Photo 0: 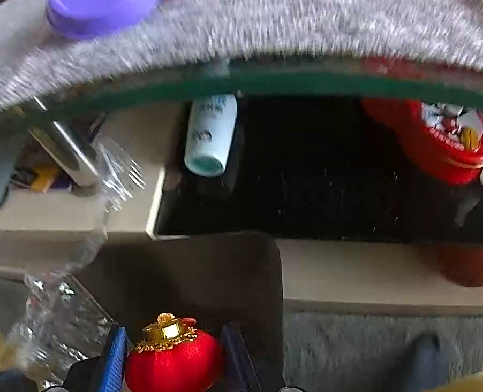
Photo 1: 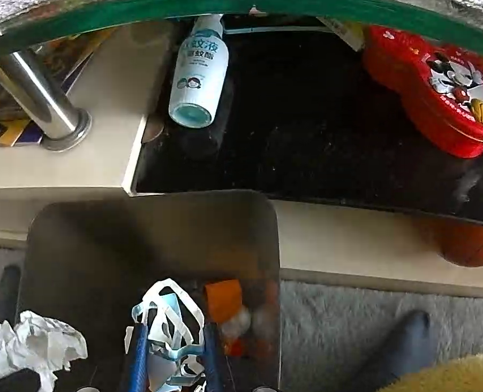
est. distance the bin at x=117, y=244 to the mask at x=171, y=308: 19.7 cm
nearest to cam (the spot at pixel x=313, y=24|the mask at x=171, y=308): the mask at x=171, y=308
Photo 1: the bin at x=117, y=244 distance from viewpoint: 31.0 cm
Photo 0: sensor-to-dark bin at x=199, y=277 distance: 33.5 cm
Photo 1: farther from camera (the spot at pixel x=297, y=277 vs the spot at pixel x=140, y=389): the spot at pixel x=297, y=277
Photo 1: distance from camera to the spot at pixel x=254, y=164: 26.2 cm
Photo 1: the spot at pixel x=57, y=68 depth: 31.8 cm
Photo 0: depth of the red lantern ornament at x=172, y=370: 9.5 cm
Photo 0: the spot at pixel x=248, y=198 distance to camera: 30.0 cm
